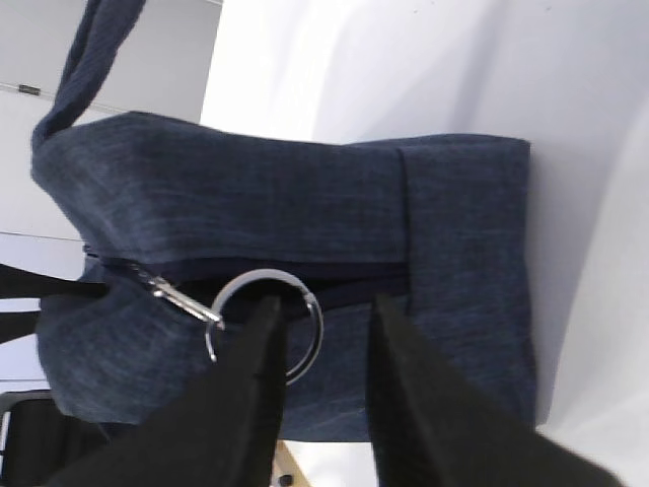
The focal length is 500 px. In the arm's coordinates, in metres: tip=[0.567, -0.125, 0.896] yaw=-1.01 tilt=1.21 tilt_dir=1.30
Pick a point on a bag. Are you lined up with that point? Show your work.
Bag: at (416, 220)
Spot straight below the gripper: (632, 349)
Offset right in the picture: about -0.013 m
Offset up in the picture: about 0.040 m
Picture right, in the arm's axes = (cos(yaw), sin(yaw)) = (cos(-1.01), sin(-1.01)) = (0.532, -0.847)
Picture up, in the arm's axes = (-sin(yaw), cos(yaw)) = (0.847, 0.532)
Move = offset right * picture right + offset up * picture up = -0.013 * (0.532, -0.847) + 0.040 * (0.847, 0.532) = (0.027, 0.032) m
Goal = tip + move = (0.567, -0.125) + (0.027, 0.032) = (0.594, -0.093) m
Distance to move = sqrt(0.027^2 + 0.032^2) = 0.042 m
Lined up (within 0.02 m)? 0.042 >= 0.02, so no
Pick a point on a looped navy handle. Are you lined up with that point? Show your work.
Looped navy handle: at (109, 20)
Spot straight below the gripper: (632, 349)
Offset right in the picture: about -0.052 m
Offset up in the picture: about 0.109 m
Picture right, in the arm's axes = (cos(yaw), sin(yaw)) = (cos(-1.01), sin(-1.01)) = (0.532, -0.847)
Picture up, in the arm's axes = (-sin(yaw), cos(yaw)) = (0.847, 0.532)
Move = offset right * picture right + offset up * picture up = -0.052 * (0.532, -0.847) + 0.109 * (0.847, 0.532) = (0.065, 0.102) m
Goal = tip + move = (0.567, -0.125) + (0.065, 0.102) = (0.632, -0.023) m
Distance to move = sqrt(0.065^2 + 0.102^2) = 0.121 m
Lined up (within 0.02 m)? 0.121 >= 0.02, so no
